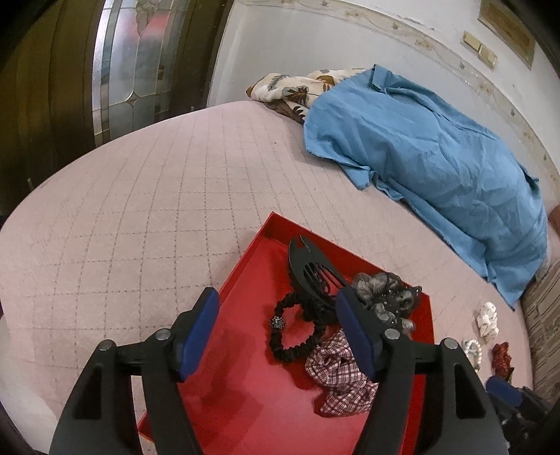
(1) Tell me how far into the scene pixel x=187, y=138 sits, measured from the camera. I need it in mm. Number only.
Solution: 376
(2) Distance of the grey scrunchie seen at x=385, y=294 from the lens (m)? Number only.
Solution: 0.189
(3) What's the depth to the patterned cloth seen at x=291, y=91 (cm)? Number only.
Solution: 52.8
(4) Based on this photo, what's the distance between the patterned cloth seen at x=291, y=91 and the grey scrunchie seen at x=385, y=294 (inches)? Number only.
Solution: 23.2
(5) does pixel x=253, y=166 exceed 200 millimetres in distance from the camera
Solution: Yes.
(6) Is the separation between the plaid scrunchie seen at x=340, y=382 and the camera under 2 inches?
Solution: No.
